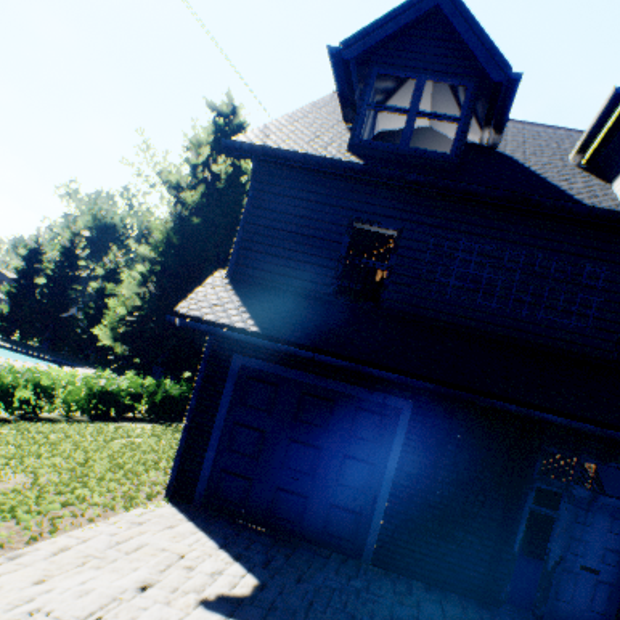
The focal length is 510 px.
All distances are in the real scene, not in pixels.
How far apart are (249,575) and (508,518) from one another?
4.51m

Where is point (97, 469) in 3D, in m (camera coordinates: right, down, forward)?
(-4.30, 3.27, 10.12)

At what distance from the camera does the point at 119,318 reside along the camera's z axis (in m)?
39.2

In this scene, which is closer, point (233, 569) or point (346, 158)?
point (233, 569)

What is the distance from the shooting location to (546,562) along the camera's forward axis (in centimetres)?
811

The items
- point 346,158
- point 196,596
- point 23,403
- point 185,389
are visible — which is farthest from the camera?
point 185,389

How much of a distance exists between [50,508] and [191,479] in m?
2.84

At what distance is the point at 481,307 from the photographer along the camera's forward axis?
360 inches

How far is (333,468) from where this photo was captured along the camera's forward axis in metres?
9.11

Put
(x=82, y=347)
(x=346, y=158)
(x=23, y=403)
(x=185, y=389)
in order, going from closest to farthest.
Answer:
(x=346, y=158) < (x=23, y=403) < (x=185, y=389) < (x=82, y=347)

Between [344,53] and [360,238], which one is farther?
[360,238]

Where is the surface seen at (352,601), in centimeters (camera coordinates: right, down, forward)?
(61, 415, 680)

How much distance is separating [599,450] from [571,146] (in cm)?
775

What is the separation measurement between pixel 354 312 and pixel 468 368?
2297 mm

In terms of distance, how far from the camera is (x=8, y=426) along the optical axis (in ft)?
49.2

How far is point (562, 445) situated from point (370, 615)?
4.38 metres

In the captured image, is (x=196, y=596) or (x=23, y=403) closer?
(x=196, y=596)

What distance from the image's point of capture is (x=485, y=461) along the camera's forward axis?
8.60 metres

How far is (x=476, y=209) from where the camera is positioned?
375 inches

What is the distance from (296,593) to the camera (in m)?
6.59

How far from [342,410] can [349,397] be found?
26cm

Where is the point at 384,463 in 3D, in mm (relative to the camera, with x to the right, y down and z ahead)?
(1353, 2793, 8957)

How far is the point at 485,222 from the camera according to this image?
31.0ft
